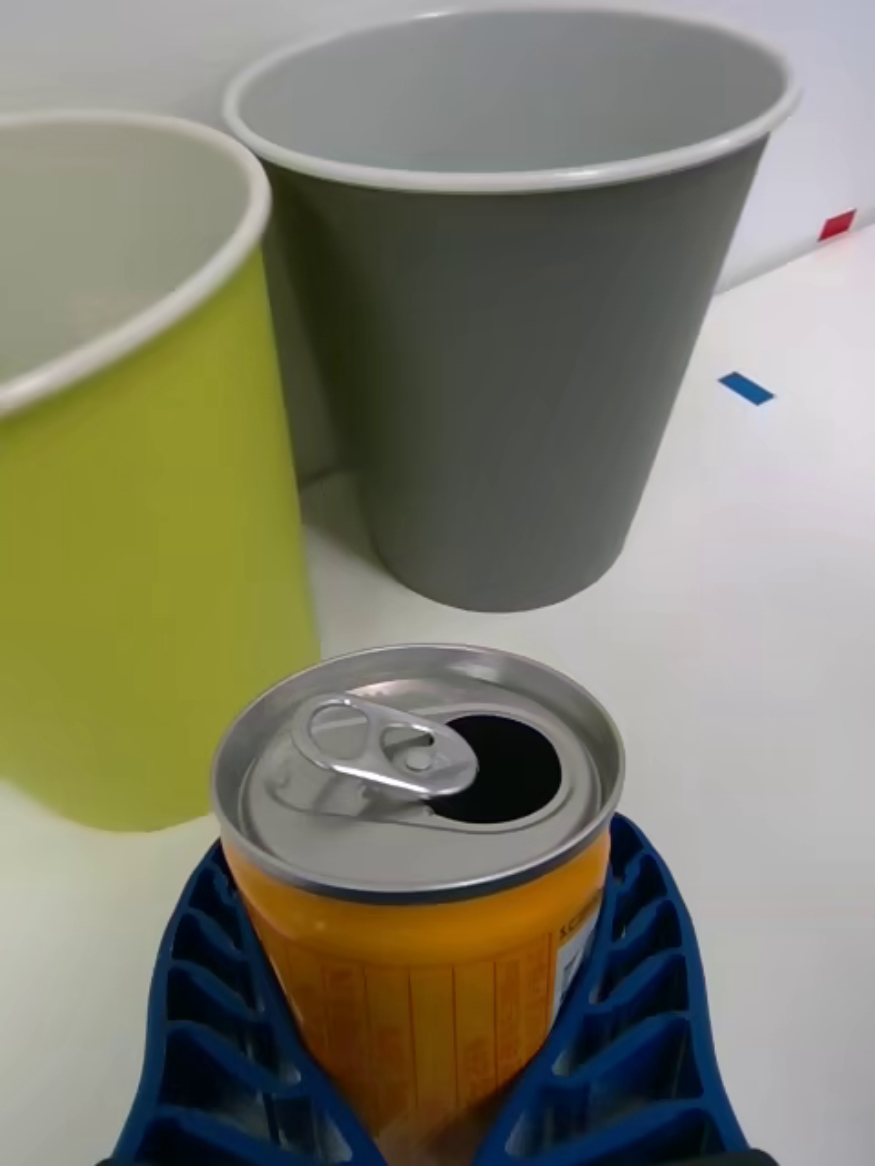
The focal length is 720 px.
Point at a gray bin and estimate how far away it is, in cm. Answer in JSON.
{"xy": [502, 281], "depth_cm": 22.5}
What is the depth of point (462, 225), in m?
0.209
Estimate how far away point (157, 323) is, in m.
0.158
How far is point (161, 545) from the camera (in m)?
0.197
